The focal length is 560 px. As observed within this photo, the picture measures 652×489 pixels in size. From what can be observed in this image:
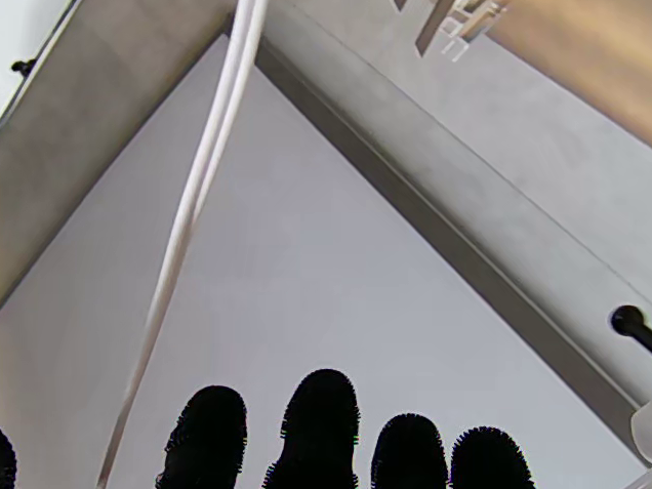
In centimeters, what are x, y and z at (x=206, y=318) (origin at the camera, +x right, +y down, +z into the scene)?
(-14.6, 9.1, 67.0)

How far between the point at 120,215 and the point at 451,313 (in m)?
0.530

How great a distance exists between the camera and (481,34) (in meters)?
0.585

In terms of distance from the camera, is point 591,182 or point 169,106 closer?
point 591,182

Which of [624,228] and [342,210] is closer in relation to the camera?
[624,228]

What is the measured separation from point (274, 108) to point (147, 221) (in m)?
0.242

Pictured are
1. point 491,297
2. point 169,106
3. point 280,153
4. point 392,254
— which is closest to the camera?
point 491,297

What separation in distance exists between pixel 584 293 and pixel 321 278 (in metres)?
0.253

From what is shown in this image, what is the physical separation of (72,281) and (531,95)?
0.675 meters

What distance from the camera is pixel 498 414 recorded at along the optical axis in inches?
18.55

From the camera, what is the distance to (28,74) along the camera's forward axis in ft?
3.358

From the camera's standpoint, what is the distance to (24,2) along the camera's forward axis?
1527 millimetres

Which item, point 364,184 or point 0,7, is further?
point 0,7

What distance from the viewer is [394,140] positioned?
603mm

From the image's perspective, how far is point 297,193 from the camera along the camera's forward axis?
651 mm

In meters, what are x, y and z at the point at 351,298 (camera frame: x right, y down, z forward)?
(0.025, 0.057, 0.575)

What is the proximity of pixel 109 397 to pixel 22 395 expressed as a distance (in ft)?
0.702

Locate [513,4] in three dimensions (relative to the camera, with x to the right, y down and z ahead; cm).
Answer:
(17.6, -22.6, 57.6)

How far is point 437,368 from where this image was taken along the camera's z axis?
1.667 ft

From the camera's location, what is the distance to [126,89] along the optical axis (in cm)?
93.1

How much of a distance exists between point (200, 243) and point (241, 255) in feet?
0.245

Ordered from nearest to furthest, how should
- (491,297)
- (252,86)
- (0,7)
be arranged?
(491,297) → (252,86) → (0,7)

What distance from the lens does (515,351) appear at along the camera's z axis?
47.9 centimetres
